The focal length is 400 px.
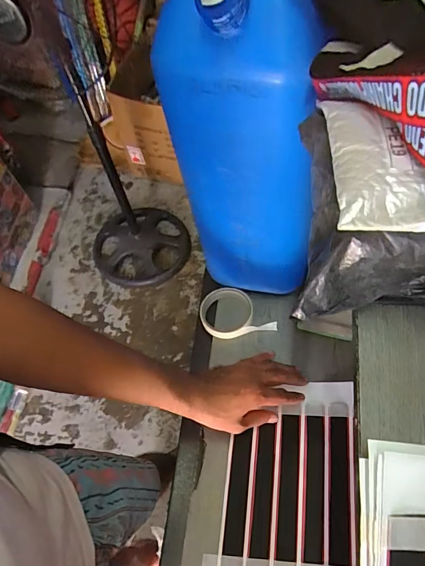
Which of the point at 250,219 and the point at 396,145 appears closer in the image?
the point at 396,145

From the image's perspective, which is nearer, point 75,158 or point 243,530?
point 243,530

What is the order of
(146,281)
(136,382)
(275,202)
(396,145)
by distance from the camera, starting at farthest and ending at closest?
(146,281), (275,202), (136,382), (396,145)

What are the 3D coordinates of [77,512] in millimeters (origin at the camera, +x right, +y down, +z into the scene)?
(-169, 288, 468)

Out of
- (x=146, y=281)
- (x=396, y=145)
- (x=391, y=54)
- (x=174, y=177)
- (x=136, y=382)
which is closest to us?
(x=396, y=145)

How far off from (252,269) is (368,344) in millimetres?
322

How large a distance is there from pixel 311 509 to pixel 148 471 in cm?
37.0

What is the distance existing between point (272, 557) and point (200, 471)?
152mm

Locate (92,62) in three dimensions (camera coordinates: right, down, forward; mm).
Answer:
(-506, -928, 2053)

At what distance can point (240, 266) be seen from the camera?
61.6cm

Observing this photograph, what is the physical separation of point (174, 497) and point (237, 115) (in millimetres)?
495

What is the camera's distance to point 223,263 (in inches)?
24.76

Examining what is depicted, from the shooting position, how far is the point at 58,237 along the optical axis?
189.7cm

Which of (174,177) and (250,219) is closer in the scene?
(250,219)

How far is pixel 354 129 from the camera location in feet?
0.944

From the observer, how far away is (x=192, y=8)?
389 mm

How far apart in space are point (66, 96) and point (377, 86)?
2.405 meters

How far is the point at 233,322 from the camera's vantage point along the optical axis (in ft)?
2.280

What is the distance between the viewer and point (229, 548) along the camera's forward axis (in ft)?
1.515

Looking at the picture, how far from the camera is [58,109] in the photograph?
236.8cm

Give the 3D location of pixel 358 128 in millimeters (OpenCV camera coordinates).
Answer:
(102, -102, 289)

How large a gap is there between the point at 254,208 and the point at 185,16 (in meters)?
0.195

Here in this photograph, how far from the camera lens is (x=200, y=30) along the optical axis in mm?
396
